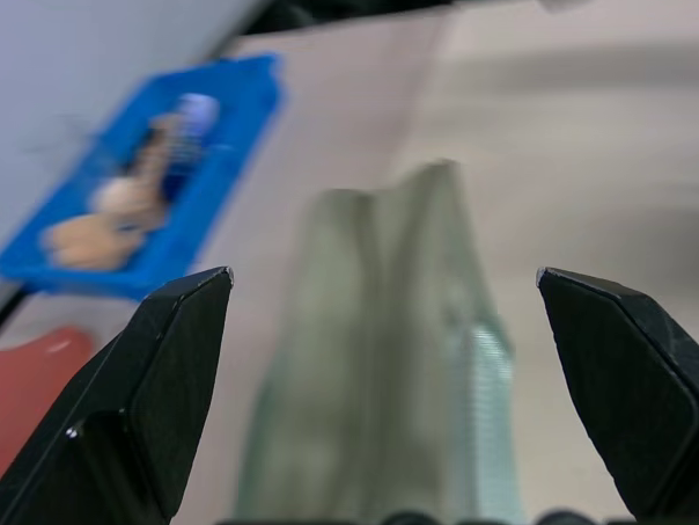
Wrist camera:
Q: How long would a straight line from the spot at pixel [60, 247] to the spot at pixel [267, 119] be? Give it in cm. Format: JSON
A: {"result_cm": 28.2}
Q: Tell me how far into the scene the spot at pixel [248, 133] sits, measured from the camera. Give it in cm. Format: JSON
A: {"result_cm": 54.7}
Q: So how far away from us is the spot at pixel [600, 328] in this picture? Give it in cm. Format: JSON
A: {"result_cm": 8.1}
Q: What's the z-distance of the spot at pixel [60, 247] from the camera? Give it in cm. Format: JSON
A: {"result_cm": 46.3}
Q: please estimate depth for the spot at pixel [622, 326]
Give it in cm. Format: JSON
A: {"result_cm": 7.4}
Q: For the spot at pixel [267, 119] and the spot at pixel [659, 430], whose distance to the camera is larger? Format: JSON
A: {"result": "spot at pixel [267, 119]"}
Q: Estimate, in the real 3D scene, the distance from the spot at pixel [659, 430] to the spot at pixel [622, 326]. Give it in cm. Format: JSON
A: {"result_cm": 1.6}
